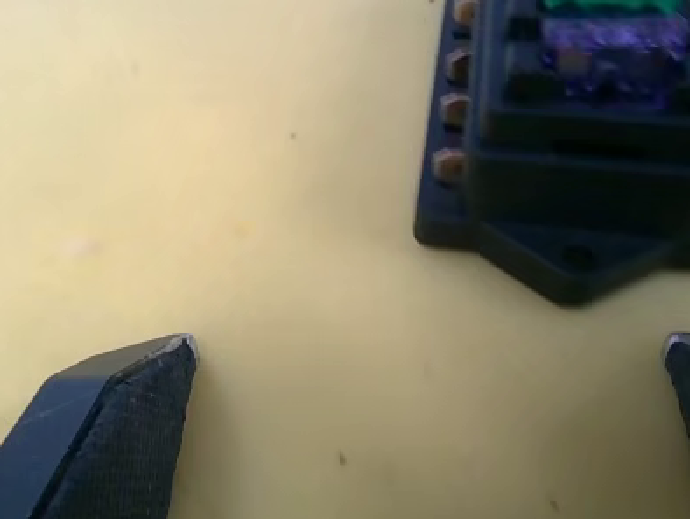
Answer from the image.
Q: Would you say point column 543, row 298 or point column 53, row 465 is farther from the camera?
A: Point column 543, row 298.
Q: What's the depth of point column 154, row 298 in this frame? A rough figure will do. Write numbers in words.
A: One hundred eleven millimetres.
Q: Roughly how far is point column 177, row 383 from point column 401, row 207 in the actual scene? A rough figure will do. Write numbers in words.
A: Fifty-one millimetres.
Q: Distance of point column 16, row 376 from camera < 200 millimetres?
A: Yes.
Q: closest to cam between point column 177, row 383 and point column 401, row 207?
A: Point column 177, row 383.
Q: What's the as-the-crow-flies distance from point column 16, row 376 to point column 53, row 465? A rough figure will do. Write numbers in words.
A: Forty-eight millimetres.
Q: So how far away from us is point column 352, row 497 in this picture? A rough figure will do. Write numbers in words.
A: Ninety-two millimetres.
